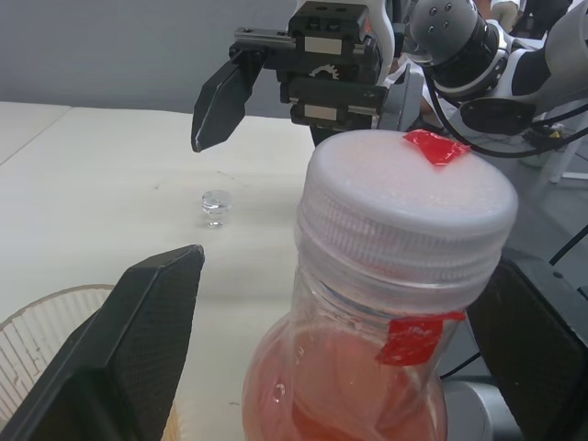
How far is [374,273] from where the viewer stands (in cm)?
6.1

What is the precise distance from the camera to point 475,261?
0.064 metres

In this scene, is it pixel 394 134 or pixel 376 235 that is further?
pixel 394 134

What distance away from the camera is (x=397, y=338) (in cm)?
6.9

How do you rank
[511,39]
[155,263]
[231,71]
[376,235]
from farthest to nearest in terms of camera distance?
[511,39] → [231,71] → [155,263] → [376,235]

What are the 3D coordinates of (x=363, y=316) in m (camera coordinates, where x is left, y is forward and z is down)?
(-0.012, 0.066, 0.017)

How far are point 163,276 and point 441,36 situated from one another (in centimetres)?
29.5

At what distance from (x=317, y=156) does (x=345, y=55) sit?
135mm

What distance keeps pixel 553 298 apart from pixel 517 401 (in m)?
0.024

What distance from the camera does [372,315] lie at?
0.065 meters

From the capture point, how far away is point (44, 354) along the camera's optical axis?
0.160m

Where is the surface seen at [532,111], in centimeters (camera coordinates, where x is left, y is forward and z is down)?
(-20.2, 30.7, -9.4)

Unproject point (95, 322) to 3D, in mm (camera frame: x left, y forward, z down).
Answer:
(34, 62, 17)

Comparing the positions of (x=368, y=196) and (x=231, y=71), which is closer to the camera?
(x=368, y=196)

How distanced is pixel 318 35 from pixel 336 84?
26 millimetres

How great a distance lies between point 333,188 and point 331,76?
150mm

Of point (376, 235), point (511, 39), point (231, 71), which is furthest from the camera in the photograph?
point (511, 39)

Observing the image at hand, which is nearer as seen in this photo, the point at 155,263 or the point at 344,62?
the point at 155,263

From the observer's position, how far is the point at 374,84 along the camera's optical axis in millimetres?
190

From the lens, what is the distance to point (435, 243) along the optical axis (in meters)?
0.059

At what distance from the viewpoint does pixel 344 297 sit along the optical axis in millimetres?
64

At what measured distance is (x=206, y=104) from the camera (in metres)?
0.161
